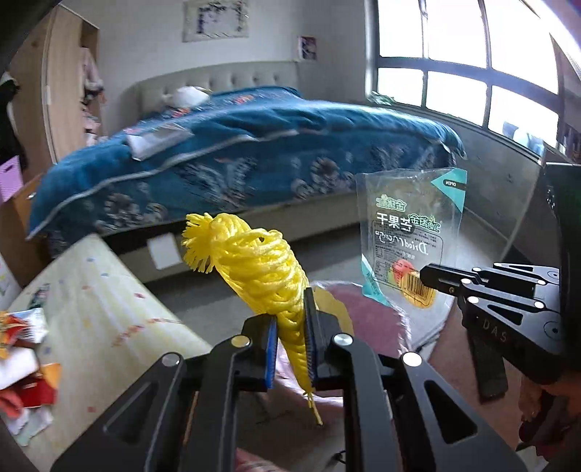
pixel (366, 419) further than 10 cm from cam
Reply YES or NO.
NO.
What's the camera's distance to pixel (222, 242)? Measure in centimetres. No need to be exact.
9 cm.
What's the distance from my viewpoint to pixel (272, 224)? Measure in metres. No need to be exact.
0.71 m.
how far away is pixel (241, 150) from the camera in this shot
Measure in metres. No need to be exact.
0.51 m.
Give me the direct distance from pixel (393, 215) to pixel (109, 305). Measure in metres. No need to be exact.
0.35 m.
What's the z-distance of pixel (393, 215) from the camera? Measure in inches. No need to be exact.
7 in.
